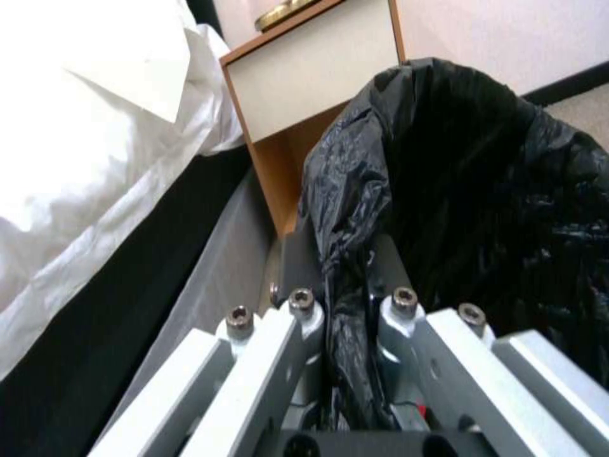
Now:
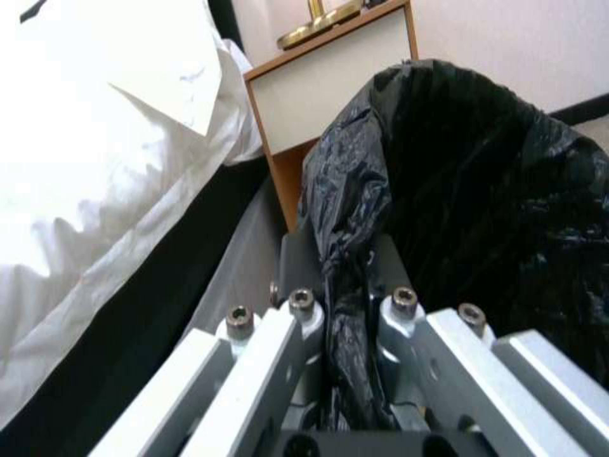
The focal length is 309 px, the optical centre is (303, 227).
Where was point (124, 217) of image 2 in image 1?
[81, 213]
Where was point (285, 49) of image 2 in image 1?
[263, 30]
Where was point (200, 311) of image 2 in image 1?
[178, 309]
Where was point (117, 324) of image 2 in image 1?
[80, 329]
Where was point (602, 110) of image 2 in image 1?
[589, 85]
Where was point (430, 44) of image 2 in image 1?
[414, 22]
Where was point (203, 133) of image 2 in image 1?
[172, 120]
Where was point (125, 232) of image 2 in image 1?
[84, 229]
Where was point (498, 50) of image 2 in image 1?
[484, 26]
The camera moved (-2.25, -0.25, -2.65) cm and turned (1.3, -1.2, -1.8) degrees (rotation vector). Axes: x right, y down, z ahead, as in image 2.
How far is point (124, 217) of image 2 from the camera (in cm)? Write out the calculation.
Match in image 1: (81, 213)
Lens distortion: small
With the camera's turn undone = (81, 213) rotated by (-1.3, 1.2, 1.8) degrees = (91, 213)
Parallax in x = 91 − 124 = -33 px
Pixels from centre = 91 − 303 = -212 px
Depth = (focal length × move right − pixels from centre × move ahead) ÷ parallax = (309 × (-2.25) − (-212) × (-2.65)) ÷ (-33) = (-695.25 − 561.8) ÷ (-33) = -1257.05 ÷ (-33) = 38.1 cm
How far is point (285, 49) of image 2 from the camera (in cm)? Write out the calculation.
Match in image 1: (263, 30)
Lens distortion: small, but non-square pixels can throw off triangulation
Depth by eye ≈ 76.2 cm
